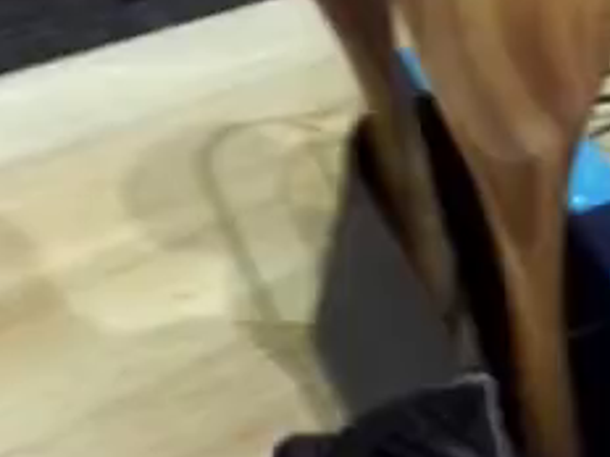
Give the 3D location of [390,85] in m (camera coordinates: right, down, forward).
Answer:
(0.023, -0.037, 0.251)

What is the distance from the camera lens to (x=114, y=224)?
1.244 ft

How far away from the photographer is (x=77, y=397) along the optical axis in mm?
332

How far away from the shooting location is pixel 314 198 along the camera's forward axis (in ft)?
1.346

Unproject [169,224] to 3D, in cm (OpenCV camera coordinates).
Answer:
(-5.3, -0.1, 38.5)

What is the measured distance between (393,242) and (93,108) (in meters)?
0.212

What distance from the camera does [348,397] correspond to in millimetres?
304

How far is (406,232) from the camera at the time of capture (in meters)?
0.267

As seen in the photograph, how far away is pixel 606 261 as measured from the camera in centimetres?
29.9

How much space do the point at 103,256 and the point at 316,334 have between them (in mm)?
100

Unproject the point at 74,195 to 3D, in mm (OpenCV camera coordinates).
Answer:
(-88, -12, 383)

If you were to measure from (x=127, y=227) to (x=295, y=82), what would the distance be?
117 millimetres

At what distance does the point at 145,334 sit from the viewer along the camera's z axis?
1.158 ft

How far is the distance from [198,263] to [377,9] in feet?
0.536

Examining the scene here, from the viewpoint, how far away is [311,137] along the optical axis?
17.00 inches

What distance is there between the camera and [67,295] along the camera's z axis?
35.6cm

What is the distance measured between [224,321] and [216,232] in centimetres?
4.2
